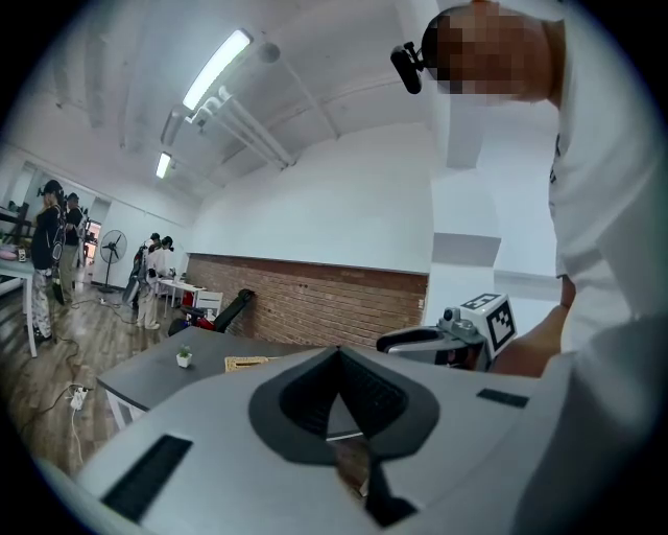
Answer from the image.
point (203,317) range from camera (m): 1.28
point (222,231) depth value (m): 2.46
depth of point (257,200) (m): 2.13
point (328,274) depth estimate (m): 1.48
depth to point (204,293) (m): 1.79
